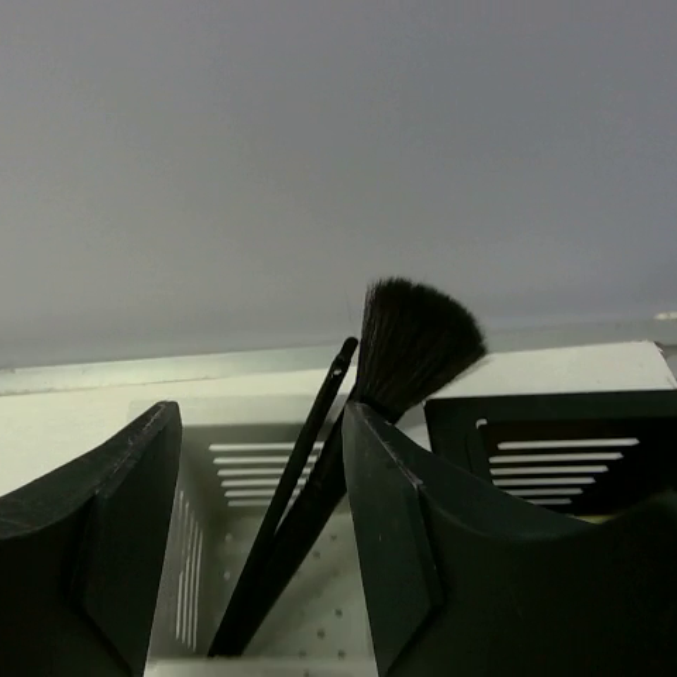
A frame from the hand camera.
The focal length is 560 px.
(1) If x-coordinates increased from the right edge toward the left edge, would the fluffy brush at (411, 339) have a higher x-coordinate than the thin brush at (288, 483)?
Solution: no
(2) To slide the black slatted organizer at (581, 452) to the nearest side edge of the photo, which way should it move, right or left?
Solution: right
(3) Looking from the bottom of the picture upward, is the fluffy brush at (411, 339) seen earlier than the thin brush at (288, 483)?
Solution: no
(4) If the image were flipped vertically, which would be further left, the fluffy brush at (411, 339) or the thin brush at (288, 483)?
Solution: the thin brush
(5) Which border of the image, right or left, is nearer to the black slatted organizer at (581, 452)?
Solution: right
